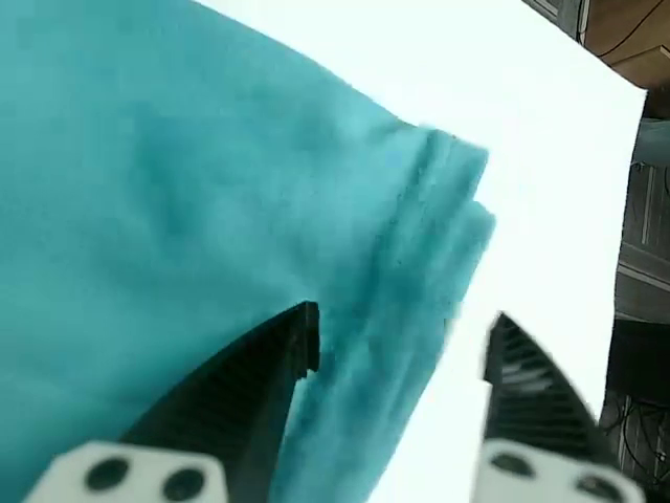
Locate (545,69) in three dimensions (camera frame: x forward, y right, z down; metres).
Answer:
(0.320, 0.134, -0.123)

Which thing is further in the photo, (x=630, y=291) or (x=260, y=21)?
(x=630, y=291)

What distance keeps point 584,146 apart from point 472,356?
176 mm

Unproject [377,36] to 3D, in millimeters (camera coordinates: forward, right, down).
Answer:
(256, 16, -117)

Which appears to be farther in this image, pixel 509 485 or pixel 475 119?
pixel 475 119

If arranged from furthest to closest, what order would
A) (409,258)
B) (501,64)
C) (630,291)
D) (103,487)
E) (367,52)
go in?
1. (630,291)
2. (501,64)
3. (367,52)
4. (409,258)
5. (103,487)

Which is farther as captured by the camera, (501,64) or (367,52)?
(501,64)

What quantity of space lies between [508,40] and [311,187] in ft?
0.646

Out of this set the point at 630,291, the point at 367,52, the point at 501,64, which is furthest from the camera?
the point at 630,291

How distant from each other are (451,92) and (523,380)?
0.715 ft

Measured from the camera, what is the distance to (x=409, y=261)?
0.689 feet

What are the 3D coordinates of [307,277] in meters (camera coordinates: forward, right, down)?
(0.187, -0.016, 0.010)

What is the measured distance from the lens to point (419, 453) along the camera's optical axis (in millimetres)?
263

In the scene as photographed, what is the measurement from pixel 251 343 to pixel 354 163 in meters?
0.105

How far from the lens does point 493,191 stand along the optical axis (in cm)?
29.3

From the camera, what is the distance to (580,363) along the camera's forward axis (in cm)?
32.9

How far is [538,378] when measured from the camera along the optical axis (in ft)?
0.335

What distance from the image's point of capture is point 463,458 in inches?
10.95

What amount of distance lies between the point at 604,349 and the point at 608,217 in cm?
9.6

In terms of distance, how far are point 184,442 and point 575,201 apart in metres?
0.318

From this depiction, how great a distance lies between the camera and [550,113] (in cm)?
32.1

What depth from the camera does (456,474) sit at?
0.906 ft

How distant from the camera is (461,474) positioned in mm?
277
